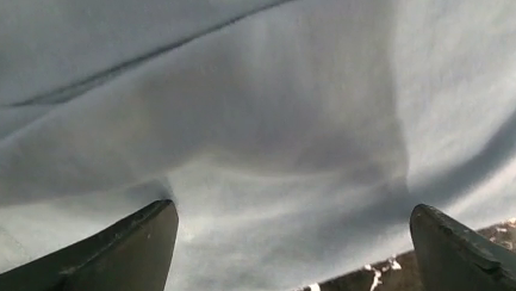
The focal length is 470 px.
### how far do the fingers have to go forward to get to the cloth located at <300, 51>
Around 1.7 cm forward.

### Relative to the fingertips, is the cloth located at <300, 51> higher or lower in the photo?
In the photo, the cloth located at <300, 51> appears higher than the fingertips.

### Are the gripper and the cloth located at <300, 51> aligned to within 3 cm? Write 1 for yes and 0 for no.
0

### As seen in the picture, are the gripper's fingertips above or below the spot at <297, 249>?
The gripper's fingertips appear above the spot at <297, 249> in the picture.

